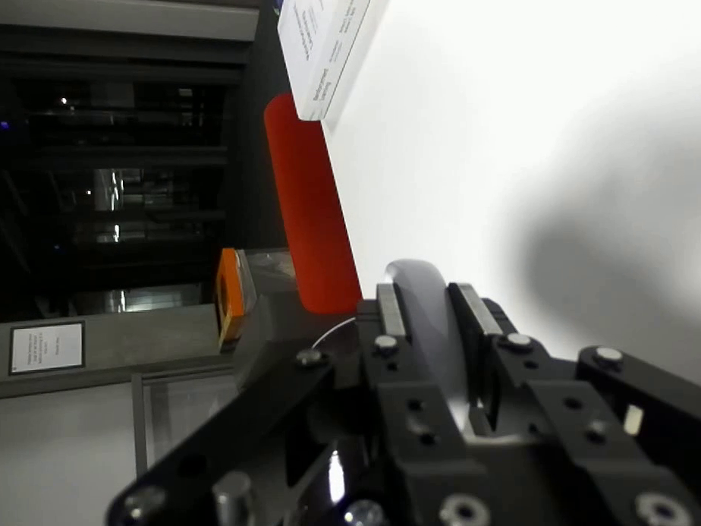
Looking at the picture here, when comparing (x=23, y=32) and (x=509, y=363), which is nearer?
(x=509, y=363)

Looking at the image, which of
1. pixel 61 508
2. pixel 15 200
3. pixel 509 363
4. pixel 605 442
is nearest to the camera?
pixel 605 442

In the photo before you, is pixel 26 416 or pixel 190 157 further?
pixel 190 157

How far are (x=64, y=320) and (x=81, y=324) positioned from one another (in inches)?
3.11

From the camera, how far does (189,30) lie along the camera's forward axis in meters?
3.878

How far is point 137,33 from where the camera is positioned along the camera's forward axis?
3.800 m

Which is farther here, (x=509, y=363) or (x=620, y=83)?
(x=620, y=83)

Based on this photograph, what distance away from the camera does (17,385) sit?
7.506 ft

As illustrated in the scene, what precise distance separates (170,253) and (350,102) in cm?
581.8

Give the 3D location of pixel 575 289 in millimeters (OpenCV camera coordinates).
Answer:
(145, 17, 344)

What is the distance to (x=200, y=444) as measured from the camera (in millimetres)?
92

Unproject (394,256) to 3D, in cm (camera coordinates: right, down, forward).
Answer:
(4.8, -0.8, 57.5)

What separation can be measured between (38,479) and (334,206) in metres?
2.249

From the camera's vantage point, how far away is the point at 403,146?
0.542 meters

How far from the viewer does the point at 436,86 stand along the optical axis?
476 millimetres

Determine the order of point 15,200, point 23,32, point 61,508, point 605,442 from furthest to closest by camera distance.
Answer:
point 15,200, point 23,32, point 61,508, point 605,442

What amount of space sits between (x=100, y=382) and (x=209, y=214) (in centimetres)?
374.9

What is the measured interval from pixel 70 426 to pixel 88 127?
353.2 cm

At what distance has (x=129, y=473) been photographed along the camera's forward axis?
2.389 m

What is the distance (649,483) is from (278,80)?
362.9 centimetres

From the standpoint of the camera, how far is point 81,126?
16.110ft

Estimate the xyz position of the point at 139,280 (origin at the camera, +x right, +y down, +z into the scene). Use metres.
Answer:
(-2.488, 0.205, 6.026)

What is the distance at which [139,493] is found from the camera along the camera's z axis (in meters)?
0.080
